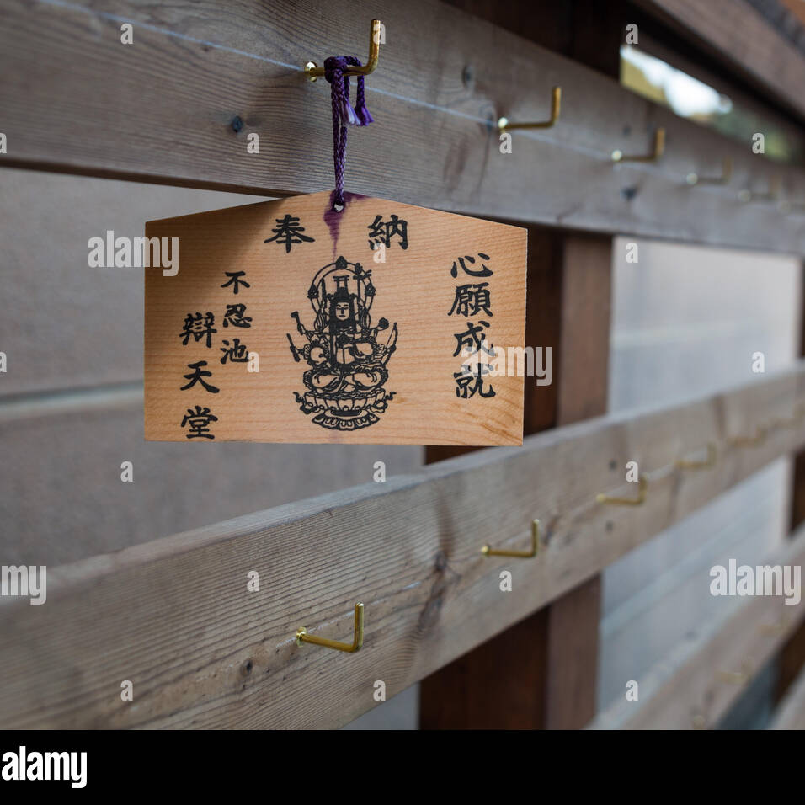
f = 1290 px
the horizontal wooden slat at 747,626 z distance from camera	37.7 inches.
object length the hanging wooden tablet at 335,324	5.2 inches.
the purple braided cord at 343,115 major axis length	2.2 inches.
range the hanging wooden tablet at 335,324 to the horizontal wooden slat at 747,626	23.2 inches.
